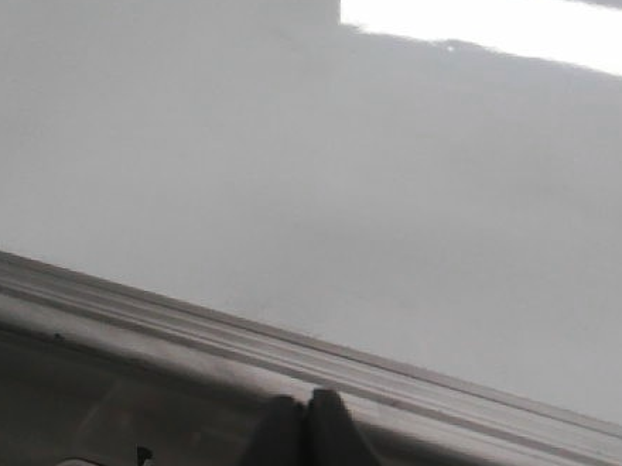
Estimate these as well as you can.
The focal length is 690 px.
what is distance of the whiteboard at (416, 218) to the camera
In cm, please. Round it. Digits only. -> 20
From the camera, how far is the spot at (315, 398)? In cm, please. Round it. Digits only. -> 11
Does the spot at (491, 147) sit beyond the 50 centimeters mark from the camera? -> No.
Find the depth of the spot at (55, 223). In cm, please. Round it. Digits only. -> 21
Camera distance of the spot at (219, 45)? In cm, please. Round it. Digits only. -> 22
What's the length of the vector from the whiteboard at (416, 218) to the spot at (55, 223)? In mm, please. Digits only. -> 110
